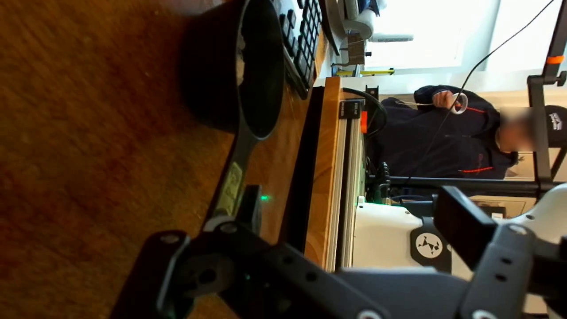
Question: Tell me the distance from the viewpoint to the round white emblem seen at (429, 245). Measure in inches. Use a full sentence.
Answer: The range from the camera to the round white emblem seen at (429, 245) is 19 in.

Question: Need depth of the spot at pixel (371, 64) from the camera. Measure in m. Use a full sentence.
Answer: Seen from the camera, the spot at pixel (371, 64) lies at a depth of 3.77 m.

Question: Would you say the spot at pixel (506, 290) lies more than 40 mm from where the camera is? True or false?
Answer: True

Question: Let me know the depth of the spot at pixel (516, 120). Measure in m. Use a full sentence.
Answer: In this image, the depth of the spot at pixel (516, 120) is roughly 1.36 m.

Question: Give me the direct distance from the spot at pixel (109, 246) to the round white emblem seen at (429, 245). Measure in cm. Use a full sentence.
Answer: The distance of the spot at pixel (109, 246) from the round white emblem seen at (429, 245) is about 45 cm.

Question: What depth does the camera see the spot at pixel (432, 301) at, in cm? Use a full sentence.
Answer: The spot at pixel (432, 301) lies at roughly 8 cm from the camera.

